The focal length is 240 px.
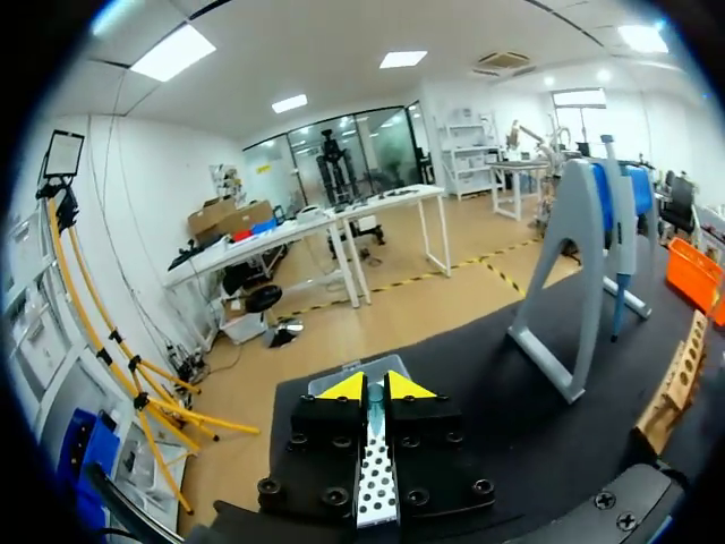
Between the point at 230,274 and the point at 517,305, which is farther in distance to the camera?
the point at 230,274

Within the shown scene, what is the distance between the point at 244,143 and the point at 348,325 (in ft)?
17.259

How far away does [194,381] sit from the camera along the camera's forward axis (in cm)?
144.9

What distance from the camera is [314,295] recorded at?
2.272 m

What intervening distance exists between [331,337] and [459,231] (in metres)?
2.038

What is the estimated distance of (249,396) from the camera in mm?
1296

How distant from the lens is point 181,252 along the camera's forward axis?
1.519 meters

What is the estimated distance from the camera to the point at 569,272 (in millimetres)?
1552

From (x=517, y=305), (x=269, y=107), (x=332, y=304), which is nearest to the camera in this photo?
(x=517, y=305)

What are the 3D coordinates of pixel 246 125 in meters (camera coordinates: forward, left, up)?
(3.537, 2.582, 3.192)

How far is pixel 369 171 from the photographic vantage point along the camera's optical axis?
5.259m

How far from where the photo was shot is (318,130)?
180.21 inches

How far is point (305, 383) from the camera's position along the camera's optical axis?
1.184 feet

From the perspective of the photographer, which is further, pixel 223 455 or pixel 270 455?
pixel 223 455

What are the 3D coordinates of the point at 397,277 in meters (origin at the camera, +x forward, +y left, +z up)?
(2.194, -0.201, 0.064)

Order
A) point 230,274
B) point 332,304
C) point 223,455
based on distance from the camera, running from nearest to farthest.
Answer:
point 223,455
point 230,274
point 332,304

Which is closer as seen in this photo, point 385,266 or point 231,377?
point 231,377

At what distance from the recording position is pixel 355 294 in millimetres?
1879

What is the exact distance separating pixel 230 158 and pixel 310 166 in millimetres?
1900

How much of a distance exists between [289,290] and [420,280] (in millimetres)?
1165

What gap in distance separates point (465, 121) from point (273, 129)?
13.568 ft

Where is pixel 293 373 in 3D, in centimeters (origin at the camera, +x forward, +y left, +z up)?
(142.4, 52.5, -57.9)

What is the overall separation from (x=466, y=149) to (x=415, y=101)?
1.594 m
